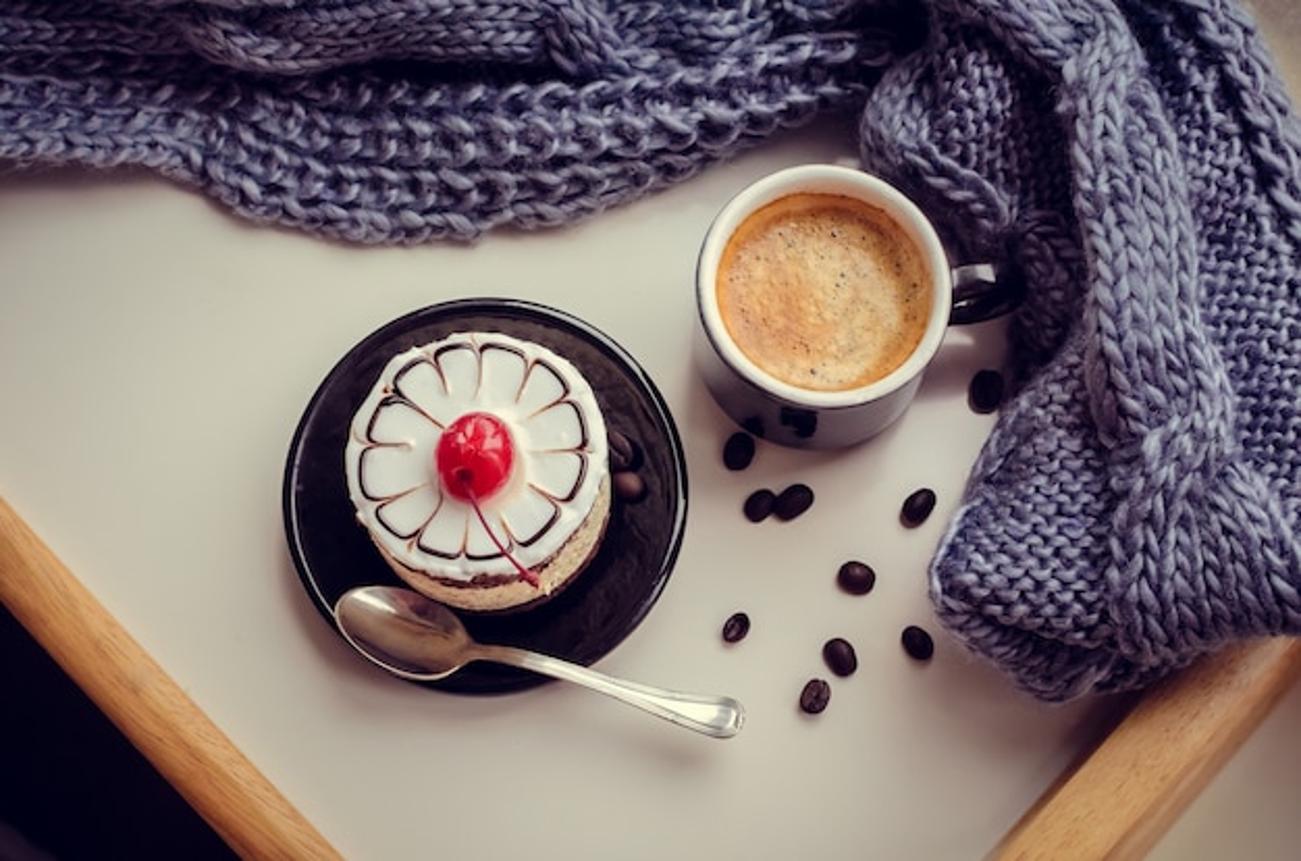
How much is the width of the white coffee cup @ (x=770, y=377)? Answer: 81 millimetres
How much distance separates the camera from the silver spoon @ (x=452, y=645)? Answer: Roughly 604 millimetres from the viewpoint.
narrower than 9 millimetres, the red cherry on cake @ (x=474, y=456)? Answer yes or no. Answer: no
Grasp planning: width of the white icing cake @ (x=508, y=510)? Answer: About 76 millimetres.
